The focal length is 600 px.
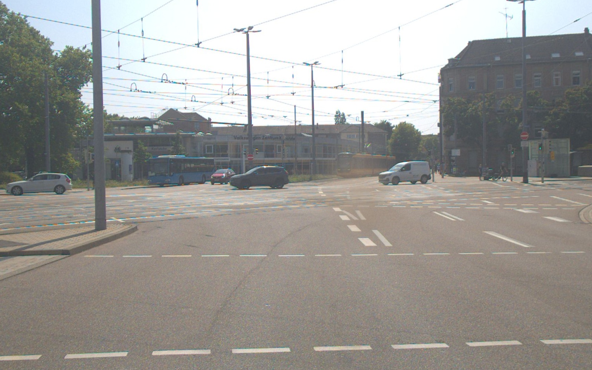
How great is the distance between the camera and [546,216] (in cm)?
1964

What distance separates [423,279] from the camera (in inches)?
334

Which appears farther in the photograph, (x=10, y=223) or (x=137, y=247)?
(x=10, y=223)

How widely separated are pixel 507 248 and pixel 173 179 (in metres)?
52.0

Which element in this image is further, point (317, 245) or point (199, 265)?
point (317, 245)

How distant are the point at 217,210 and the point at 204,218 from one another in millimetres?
3476

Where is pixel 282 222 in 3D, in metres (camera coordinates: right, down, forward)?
(-0.39, 1.04, 17.64)

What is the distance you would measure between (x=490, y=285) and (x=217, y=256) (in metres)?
4.77

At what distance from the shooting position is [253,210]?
21092 mm

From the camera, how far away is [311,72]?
252ft

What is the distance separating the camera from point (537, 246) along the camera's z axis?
41.3 feet

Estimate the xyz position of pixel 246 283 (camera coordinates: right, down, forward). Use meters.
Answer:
(-0.67, 1.28, 8.19)

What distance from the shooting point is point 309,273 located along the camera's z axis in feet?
30.0

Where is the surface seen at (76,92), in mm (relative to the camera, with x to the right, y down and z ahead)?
(-29010, -11664, 78607)

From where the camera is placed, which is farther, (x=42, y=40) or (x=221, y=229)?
(x=42, y=40)

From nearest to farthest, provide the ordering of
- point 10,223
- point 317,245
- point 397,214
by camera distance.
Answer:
point 317,245 → point 10,223 → point 397,214

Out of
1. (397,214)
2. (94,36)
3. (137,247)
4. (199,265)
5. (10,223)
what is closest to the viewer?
(199,265)

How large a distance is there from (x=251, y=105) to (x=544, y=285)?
48.5 metres

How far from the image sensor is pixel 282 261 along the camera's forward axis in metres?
10.3

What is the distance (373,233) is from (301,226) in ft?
7.72

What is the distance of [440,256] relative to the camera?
1105 cm

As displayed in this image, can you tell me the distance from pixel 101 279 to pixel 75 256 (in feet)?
7.97

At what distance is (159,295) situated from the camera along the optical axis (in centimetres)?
737
